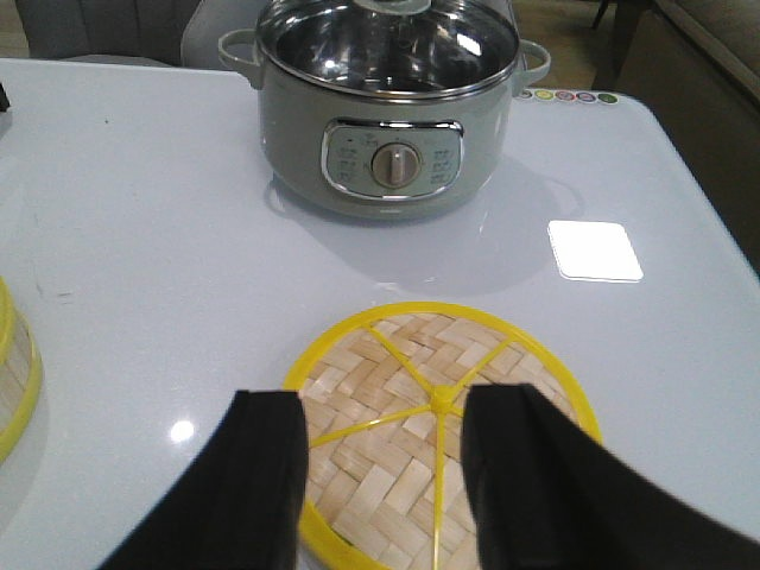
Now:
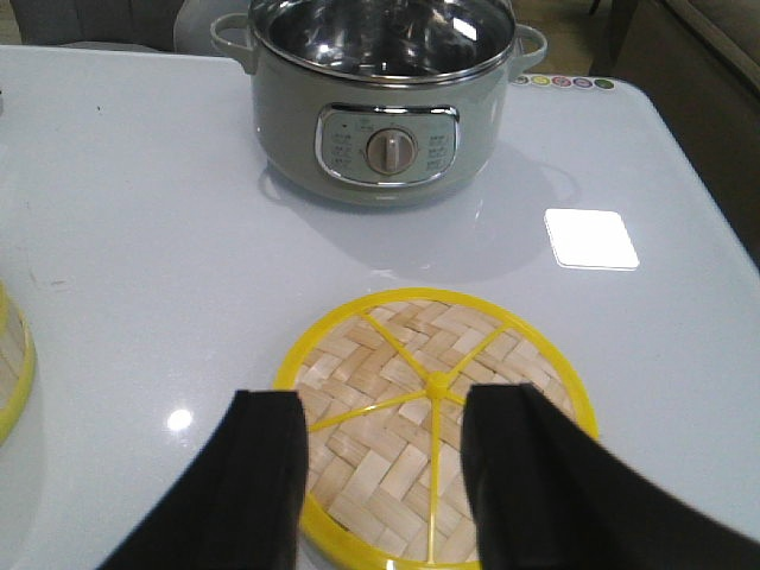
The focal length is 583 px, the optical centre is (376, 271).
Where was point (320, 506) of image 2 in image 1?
[324, 520]
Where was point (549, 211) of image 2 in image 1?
[552, 224]
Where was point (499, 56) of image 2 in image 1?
[503, 72]
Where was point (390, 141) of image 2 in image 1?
[395, 156]
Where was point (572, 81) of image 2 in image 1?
[576, 95]
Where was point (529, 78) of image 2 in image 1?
[532, 93]
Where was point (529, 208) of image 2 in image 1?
[532, 221]
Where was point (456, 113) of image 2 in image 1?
[460, 128]
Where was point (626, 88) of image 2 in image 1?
[629, 102]
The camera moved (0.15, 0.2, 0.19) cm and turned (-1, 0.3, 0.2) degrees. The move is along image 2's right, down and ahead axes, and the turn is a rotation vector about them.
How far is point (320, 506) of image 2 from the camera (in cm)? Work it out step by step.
In image 1: (324, 520)
Lens distortion: small
Corrected for the turn = (324, 520) rotated by (1, -0.3, -0.2) degrees = (322, 508)
Disparity in x = 322 - 320 = 2 px, too small to triangulate
Depth by eye ~ 33.5 cm
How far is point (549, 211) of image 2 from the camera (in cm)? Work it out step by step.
In image 1: (552, 224)
Lens distortion: small
Corrected for the turn = (552, 224) rotated by (1, -0.3, -0.2) degrees = (549, 213)
Disparity in y = 213 - 211 = 2 px, too small to triangulate
Depth by eye ~ 57.8 cm
